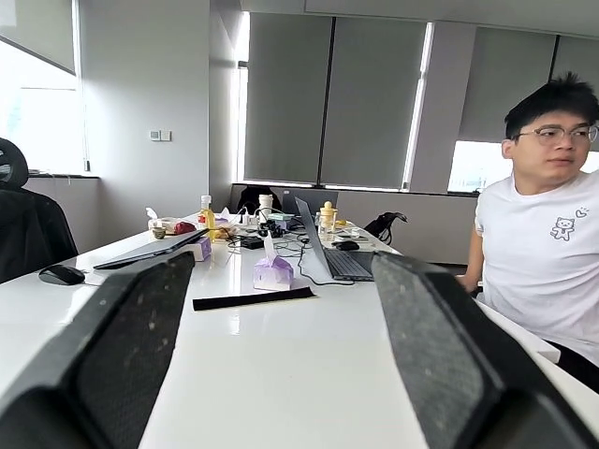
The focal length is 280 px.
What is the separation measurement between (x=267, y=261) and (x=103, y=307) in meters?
0.677

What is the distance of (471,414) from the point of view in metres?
0.054

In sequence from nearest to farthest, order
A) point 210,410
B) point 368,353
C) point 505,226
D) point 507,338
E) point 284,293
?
point 507,338, point 210,410, point 368,353, point 284,293, point 505,226

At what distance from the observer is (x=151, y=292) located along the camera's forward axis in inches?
2.98

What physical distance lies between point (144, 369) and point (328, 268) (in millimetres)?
772

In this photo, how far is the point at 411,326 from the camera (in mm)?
76

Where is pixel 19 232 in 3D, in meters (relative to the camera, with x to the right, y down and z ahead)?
(-0.698, -0.025, 0.727)

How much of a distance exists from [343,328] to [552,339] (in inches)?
27.34

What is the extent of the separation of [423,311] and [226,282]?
0.730 meters

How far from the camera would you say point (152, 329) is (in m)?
0.076

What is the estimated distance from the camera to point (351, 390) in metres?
0.385

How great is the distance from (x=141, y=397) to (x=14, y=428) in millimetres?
29

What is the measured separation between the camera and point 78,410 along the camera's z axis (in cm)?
5.2

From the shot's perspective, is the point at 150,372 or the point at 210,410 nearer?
the point at 150,372

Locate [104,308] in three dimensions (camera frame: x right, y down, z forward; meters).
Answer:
(-0.041, 0.015, 0.063)

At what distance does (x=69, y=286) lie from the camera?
0.677 metres

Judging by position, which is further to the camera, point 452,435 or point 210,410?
point 210,410

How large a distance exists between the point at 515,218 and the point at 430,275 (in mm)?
951

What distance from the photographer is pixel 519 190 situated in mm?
787

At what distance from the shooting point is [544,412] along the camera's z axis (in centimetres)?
4.4

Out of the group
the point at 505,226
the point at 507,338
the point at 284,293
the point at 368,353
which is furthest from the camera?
the point at 505,226

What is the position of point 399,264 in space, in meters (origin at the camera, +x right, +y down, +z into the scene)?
(0.032, 0.007, 0.083)

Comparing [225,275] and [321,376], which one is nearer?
[321,376]
